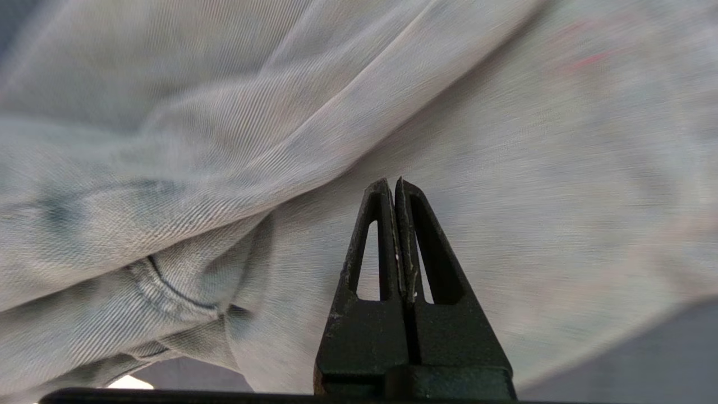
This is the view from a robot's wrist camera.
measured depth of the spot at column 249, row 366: 7.7 inches.
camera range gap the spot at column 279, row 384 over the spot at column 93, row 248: 1.4 inches.
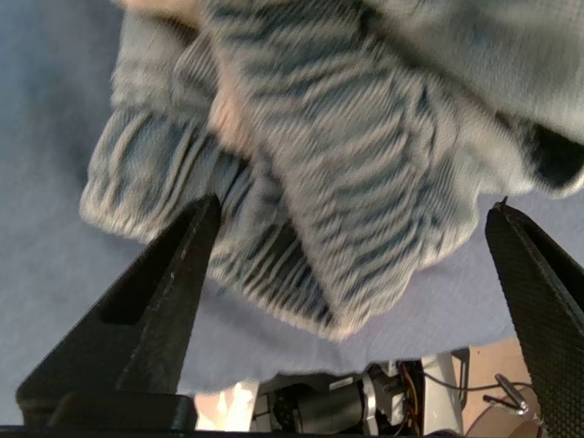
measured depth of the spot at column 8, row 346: 5.7 inches.
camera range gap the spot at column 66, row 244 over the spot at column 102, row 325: 2.2 inches.
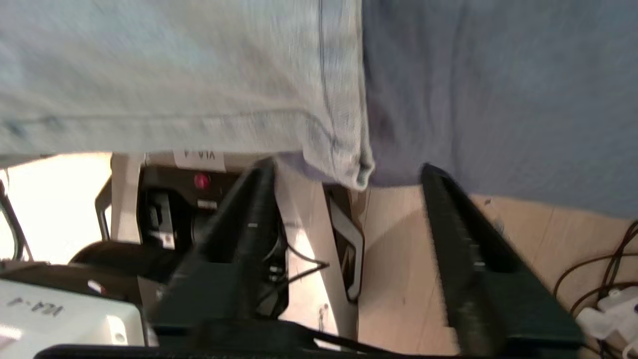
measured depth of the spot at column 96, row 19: 6.3 inches.
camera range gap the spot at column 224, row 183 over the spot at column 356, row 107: 17.4 inches.
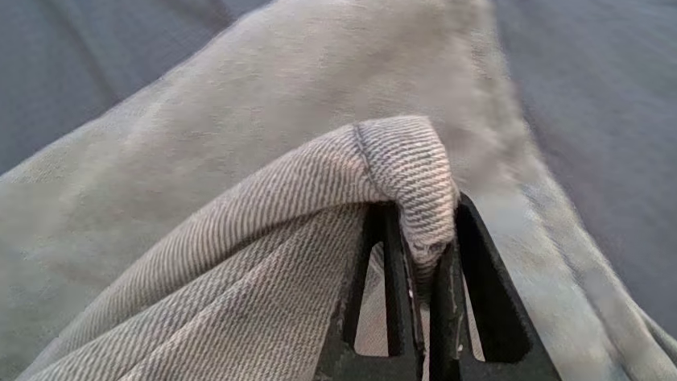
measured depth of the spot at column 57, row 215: 10.3 inches.
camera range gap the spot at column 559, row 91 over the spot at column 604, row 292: 1.3 inches.
